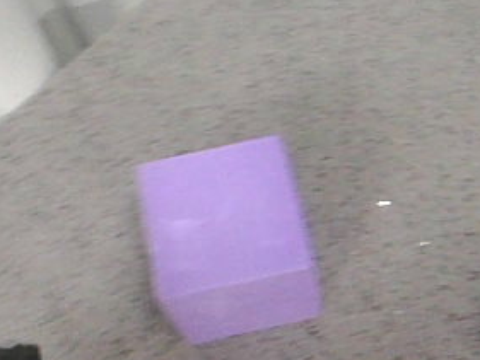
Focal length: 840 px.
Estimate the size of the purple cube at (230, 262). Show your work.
Actual size ≈ 7.8 cm
Edges: (206, 151), (246, 331)
Apparent size = √((246 − 206)² + (331 − 151)²) = 184 px
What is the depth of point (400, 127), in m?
0.40
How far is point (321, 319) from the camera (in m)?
0.36
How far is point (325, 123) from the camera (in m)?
0.41
